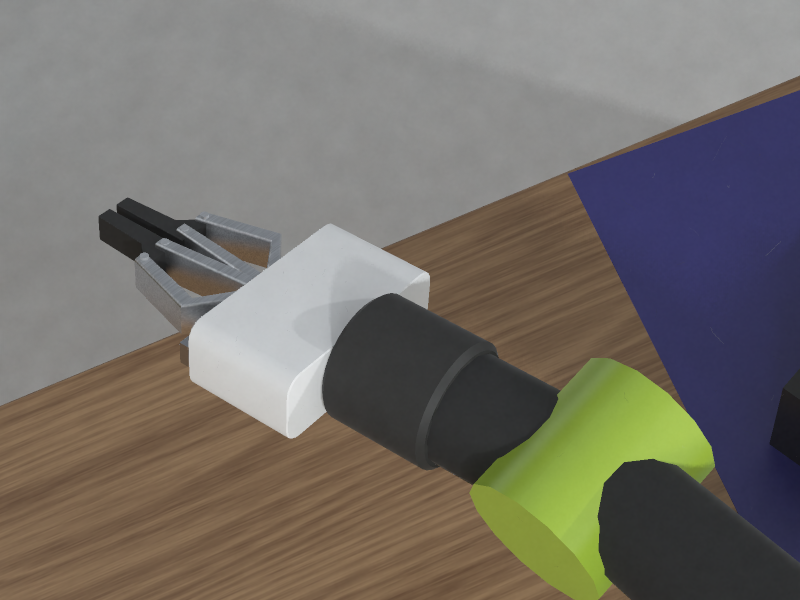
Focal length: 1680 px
Tell me the distance from the viewpoint to the point at <111, 244>. Answer in cm.
86.3 centimetres

Looking at this photo, would you say the point at <448, 488> is nearer to the camera than the point at <646, 509>? Write 1 for yes and 0 for no.
0

what is distance of the point at <289, 226> to the camera
Answer in cm.
215.3 centimetres

